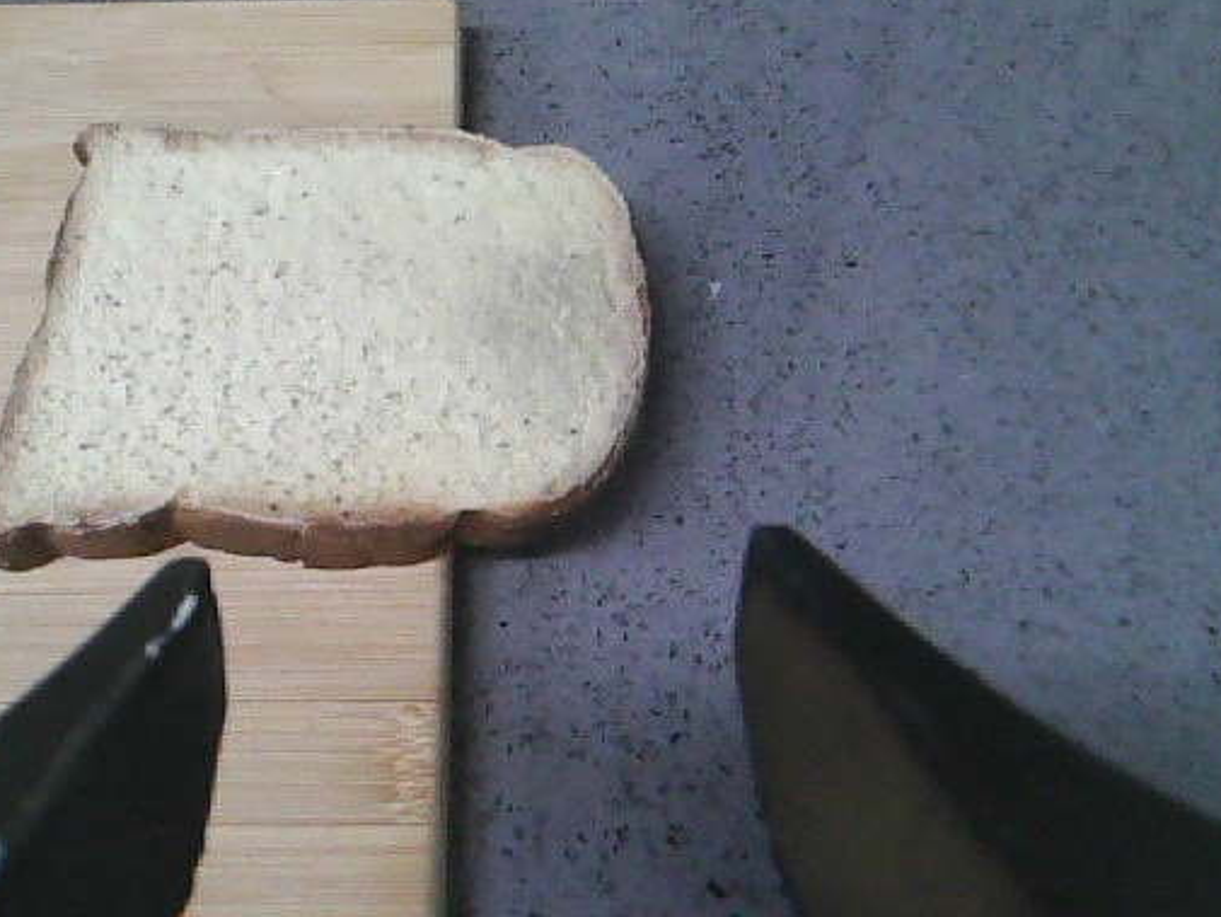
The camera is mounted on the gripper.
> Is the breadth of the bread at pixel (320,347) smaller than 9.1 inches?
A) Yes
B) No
A
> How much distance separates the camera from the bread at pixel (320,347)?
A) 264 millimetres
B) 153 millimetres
A
